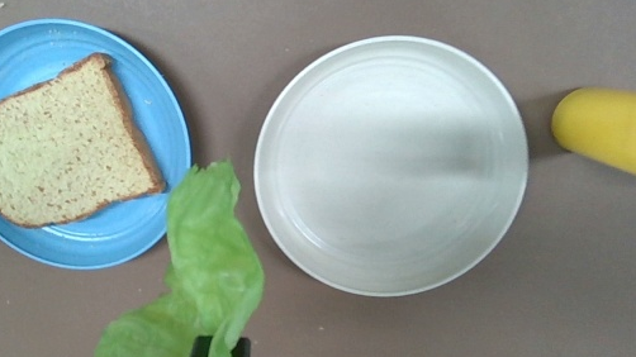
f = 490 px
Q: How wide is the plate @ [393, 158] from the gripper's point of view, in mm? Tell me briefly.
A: Roughly 198mm.
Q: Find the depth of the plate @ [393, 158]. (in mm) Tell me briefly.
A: Looks like 379mm.
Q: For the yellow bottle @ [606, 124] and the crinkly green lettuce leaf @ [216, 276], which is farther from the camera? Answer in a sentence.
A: The yellow bottle is further away.
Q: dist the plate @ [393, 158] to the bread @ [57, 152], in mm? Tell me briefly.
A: Close to 263mm.
